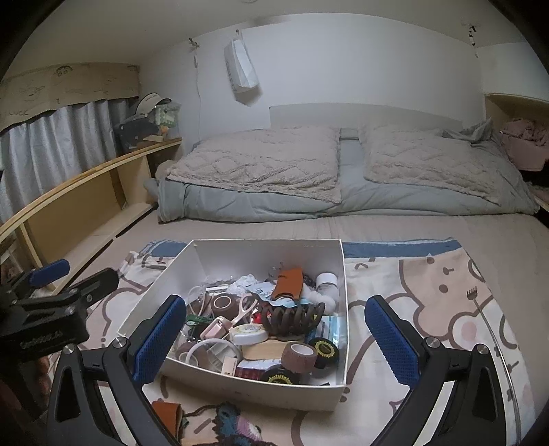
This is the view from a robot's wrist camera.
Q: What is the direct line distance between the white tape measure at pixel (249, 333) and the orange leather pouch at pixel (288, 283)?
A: 4.6 in.
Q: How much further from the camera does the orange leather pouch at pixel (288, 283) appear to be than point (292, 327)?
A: 3.3 in.
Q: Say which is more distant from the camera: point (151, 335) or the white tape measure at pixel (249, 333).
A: The white tape measure at pixel (249, 333).
